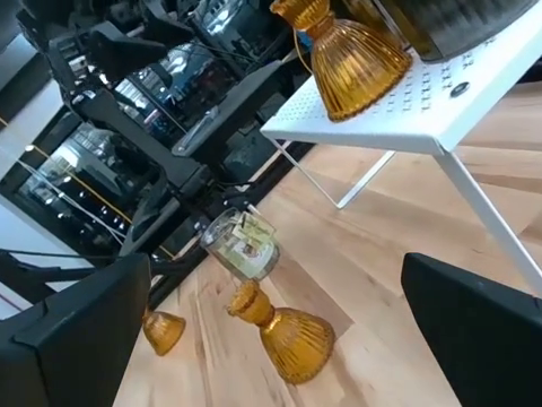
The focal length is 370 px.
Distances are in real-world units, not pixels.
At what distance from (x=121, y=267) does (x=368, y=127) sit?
179 mm

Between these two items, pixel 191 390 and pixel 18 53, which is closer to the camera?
pixel 191 390

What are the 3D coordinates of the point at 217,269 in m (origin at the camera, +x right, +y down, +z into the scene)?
(-0.101, 0.123, 0.680)

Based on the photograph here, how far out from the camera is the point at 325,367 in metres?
0.330

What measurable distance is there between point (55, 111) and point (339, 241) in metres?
3.466

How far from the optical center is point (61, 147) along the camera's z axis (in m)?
3.230

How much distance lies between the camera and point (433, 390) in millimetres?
251

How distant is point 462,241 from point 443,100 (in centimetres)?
18.1

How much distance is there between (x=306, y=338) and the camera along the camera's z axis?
1.100ft

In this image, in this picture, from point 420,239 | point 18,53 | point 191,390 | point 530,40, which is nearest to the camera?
point 530,40

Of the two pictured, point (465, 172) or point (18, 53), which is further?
point (18, 53)

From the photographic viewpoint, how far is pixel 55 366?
0.060m

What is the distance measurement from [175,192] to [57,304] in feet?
2.192

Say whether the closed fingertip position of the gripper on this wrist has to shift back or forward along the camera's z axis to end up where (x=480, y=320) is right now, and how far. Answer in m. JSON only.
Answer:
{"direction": "back", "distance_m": 0.030}

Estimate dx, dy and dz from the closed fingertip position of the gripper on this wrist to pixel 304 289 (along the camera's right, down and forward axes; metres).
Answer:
(0.035, 0.084, 0.329)

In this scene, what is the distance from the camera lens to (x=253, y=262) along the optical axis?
520mm

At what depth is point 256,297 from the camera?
0.325 meters

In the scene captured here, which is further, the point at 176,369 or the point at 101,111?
the point at 101,111

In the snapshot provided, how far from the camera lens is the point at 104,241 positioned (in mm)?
3513

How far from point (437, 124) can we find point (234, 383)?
351 millimetres

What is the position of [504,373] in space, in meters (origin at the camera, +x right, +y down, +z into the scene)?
(0.046, 0.033, 0.075)

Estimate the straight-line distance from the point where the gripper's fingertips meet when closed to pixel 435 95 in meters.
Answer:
0.139

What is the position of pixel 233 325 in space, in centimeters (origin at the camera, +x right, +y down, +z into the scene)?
(-5.2, 16.5, 49.6)

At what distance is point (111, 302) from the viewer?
79 millimetres

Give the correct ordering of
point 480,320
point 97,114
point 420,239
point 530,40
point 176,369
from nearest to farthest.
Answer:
point 480,320 < point 530,40 < point 420,239 < point 176,369 < point 97,114

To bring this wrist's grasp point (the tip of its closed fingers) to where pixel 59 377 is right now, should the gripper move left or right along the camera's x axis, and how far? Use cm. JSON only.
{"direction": "left", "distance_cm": 4.0}

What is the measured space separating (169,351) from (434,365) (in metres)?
0.439
